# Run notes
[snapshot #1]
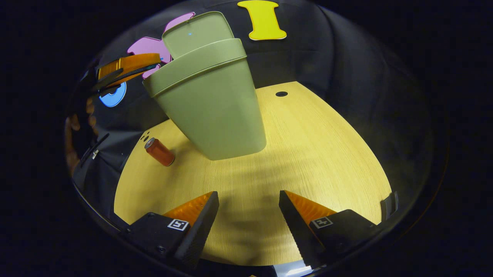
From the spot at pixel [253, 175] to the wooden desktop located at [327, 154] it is 18.4 centimeters.
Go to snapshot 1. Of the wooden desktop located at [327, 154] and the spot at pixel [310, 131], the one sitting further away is the spot at pixel [310, 131].
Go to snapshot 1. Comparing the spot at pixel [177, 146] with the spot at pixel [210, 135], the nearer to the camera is the spot at pixel [210, 135].
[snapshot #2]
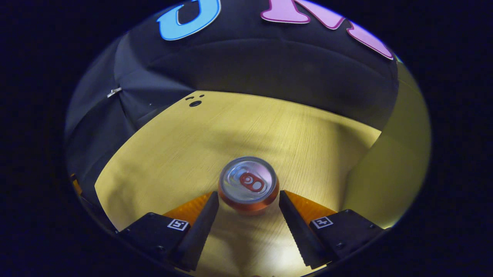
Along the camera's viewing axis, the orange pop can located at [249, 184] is 9.8 centimeters out.
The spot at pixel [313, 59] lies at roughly 21.5 centimeters from the camera.
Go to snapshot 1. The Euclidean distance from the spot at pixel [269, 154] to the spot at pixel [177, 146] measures 36.0 centimeters.
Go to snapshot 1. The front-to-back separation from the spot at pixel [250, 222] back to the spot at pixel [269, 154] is 10.2 centimeters.
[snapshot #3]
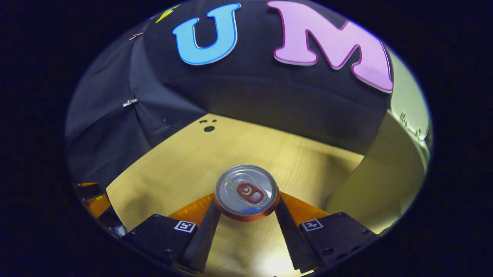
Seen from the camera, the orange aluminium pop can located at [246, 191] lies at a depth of 8.9 centimeters.
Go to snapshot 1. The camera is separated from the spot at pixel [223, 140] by 27.5 centimeters.
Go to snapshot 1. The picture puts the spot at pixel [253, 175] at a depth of 27.3 centimeters.
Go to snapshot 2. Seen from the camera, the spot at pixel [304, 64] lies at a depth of 24.0 centimeters.
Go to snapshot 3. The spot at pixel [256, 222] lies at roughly 22.7 centimeters from the camera.
